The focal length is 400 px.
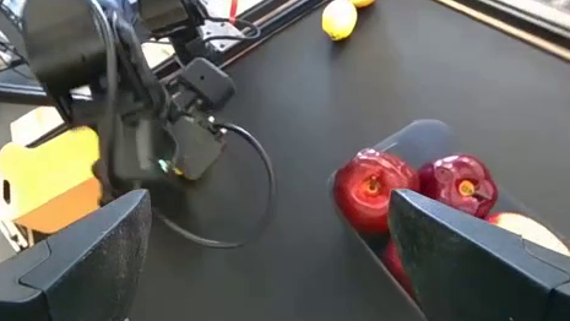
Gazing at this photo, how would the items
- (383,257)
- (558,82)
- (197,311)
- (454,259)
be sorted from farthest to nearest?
(558,82), (197,311), (383,257), (454,259)

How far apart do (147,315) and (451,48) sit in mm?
527

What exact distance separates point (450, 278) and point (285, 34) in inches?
25.17

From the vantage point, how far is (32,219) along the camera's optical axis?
49.0 cm

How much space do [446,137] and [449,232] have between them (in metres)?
0.342

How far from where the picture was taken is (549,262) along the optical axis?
0.072 metres

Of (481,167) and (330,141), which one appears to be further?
(330,141)

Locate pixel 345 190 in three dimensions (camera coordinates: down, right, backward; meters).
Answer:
(0.026, 0.052, -0.363)

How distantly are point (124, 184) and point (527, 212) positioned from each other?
1.255ft

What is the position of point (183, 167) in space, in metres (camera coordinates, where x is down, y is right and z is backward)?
(0.007, -0.102, -0.391)

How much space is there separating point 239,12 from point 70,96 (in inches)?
19.64

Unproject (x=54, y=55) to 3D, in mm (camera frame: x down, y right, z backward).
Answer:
(-75, -165, -267)

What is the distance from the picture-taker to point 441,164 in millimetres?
375

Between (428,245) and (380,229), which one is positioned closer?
(428,245)

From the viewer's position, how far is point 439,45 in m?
0.582

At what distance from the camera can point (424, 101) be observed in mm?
532

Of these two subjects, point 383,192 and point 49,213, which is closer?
point 383,192

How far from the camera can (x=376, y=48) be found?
609mm

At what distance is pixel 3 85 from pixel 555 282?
62.3 cm

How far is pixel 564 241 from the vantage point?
1.139 feet

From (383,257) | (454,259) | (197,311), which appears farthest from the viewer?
(197,311)

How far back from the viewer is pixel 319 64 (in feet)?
2.023

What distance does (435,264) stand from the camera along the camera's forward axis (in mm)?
91
